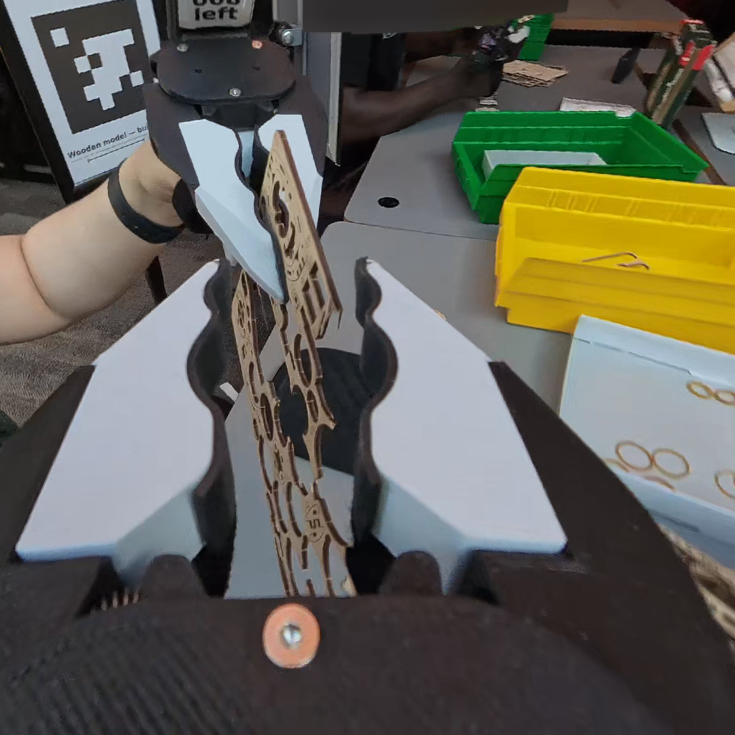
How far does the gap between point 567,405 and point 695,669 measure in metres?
0.465

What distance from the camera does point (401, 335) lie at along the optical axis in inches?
4.06

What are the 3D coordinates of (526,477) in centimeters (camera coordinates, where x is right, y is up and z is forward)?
(2.3, -1.5, 7.8)

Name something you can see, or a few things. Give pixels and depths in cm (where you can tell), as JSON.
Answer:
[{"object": "green bin", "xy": [569, 141], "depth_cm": 83.9}, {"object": "yellow bin", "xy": [655, 259]}]

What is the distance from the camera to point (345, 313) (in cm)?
57.5

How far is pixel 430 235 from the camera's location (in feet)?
2.307

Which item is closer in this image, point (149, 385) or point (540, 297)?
point (149, 385)

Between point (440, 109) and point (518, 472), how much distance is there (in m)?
1.182

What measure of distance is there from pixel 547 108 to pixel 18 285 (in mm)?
1156

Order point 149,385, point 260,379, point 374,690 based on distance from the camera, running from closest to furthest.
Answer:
point 374,690 → point 149,385 → point 260,379

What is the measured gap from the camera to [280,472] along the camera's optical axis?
0.755 feet

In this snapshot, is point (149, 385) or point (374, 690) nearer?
point (374, 690)

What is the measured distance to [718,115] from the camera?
42.08 inches

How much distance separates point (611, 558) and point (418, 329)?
0.052 meters

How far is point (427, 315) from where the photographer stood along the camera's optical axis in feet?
0.359

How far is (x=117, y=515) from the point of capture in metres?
0.065

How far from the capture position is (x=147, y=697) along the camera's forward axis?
0.048m

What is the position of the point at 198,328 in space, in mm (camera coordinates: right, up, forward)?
(-37, 9, 99)
